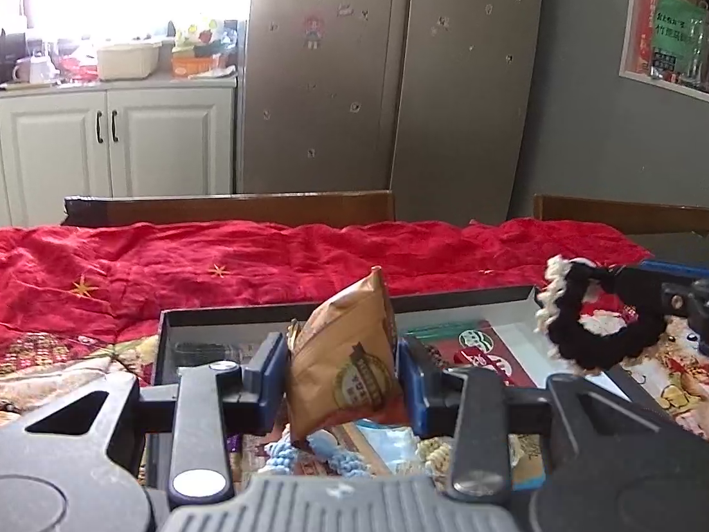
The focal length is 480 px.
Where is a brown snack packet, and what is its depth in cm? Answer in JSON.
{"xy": [341, 354], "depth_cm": 13.2}
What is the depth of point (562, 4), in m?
1.33
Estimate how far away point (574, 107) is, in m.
1.34
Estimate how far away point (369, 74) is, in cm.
131.6
